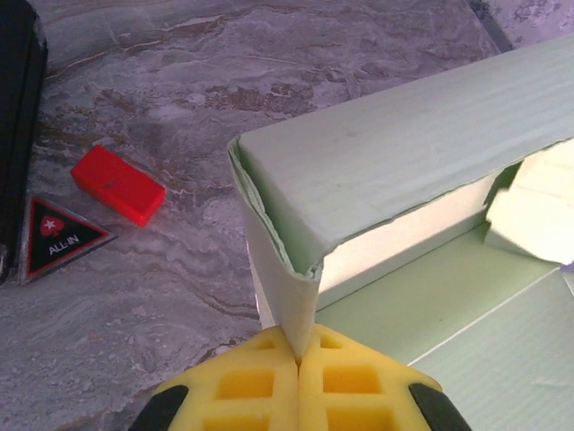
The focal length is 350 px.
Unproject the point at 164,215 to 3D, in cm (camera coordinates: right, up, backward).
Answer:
(-10.6, 0.0, -29.4)

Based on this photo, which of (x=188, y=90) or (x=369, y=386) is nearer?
(x=369, y=386)

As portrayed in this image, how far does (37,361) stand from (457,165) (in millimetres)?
284

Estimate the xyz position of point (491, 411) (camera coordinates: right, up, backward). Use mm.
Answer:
(82, -80, -143)

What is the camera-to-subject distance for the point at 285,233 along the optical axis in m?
0.07

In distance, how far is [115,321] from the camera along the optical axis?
25.8cm

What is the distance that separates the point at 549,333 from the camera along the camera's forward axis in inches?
6.24

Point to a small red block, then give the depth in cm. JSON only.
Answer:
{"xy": [118, 184], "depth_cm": 25.9}

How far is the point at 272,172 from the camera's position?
2.83 inches

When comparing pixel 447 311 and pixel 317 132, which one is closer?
pixel 317 132

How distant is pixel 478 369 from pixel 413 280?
0.04 meters

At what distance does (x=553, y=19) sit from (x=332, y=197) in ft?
2.33

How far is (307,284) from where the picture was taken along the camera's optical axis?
0.06 metres

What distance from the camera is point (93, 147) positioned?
0.26 meters

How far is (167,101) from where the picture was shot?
32.5cm

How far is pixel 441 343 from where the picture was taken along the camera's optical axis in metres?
0.15

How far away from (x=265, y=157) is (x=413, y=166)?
3.1 cm

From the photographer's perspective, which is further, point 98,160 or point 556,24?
point 556,24
